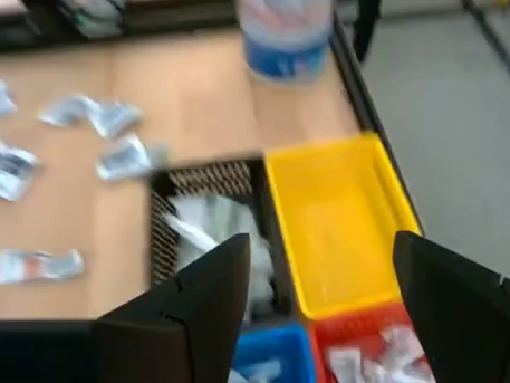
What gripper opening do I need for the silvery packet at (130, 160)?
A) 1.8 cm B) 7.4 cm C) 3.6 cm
B
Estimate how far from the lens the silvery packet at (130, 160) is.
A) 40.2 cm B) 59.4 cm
A
